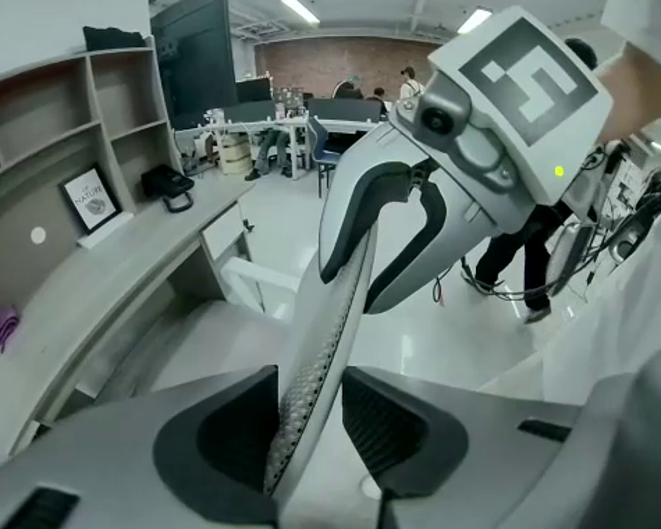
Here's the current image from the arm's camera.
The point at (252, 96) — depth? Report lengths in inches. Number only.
84.9
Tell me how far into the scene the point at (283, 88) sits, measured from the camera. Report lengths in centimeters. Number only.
213.1
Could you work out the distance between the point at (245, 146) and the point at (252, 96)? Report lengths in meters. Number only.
0.912
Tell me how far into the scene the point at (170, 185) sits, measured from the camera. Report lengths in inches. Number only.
25.0
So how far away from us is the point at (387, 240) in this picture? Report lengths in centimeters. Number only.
177.2
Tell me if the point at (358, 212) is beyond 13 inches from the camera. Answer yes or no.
no
